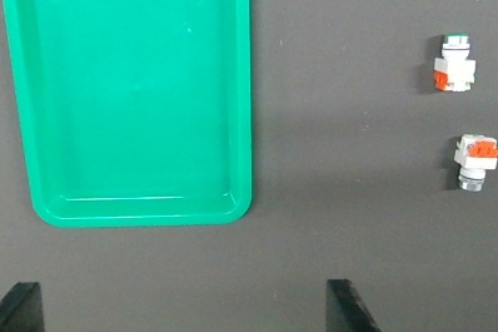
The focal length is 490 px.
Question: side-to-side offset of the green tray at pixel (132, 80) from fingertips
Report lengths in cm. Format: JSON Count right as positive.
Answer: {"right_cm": -8.9}

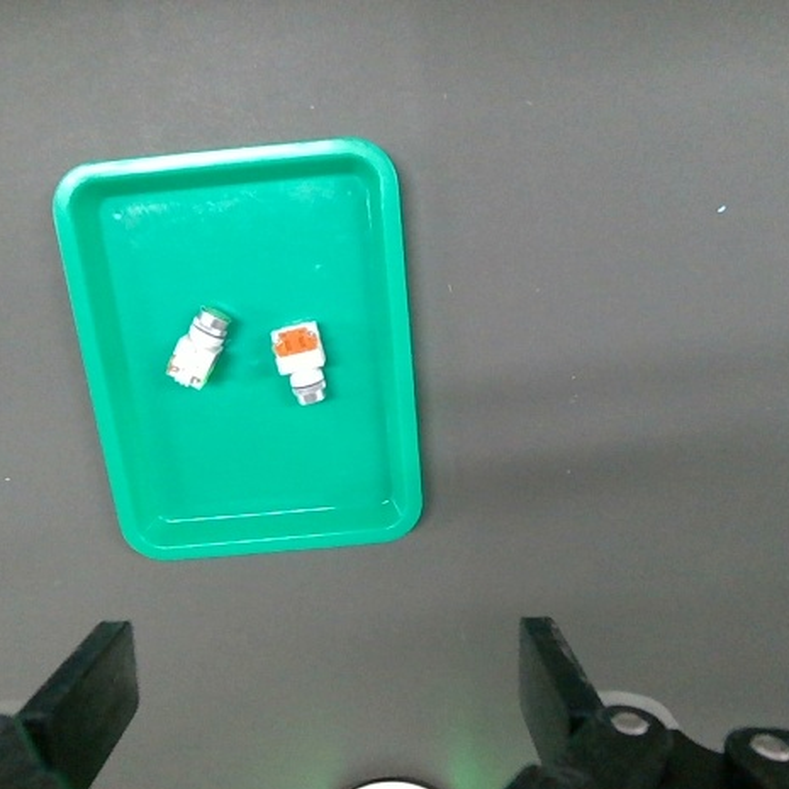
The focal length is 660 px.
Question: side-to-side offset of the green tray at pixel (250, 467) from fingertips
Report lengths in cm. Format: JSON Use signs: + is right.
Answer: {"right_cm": -9.8}

